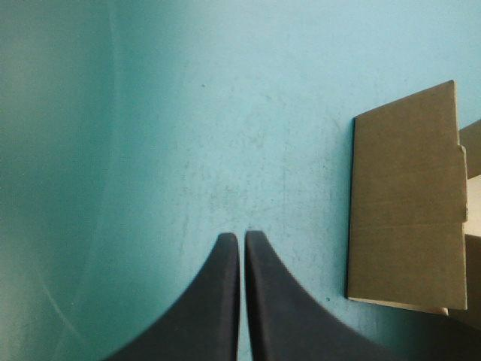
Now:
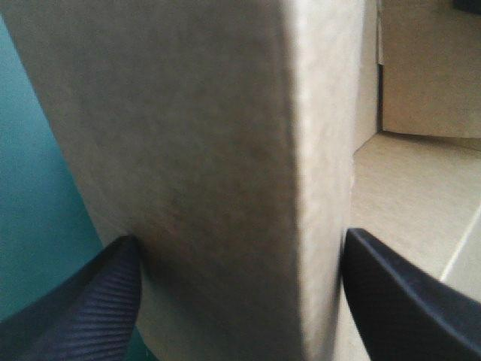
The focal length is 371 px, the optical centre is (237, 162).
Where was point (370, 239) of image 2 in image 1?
on the gripper
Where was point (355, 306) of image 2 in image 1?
on the gripper
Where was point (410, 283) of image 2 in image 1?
on the gripper
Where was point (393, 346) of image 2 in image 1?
on the gripper
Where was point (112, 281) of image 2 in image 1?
on the gripper
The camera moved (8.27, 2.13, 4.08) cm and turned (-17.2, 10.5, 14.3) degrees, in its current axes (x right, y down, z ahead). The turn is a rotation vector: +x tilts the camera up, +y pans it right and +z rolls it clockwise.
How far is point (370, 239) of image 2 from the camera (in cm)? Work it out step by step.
In image 1: it moves with the camera, so can't triangulate
Depth: about 10.7 cm
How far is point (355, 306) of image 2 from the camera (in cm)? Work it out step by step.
In image 1: it moves with the camera, so can't triangulate
Depth: about 10.9 cm
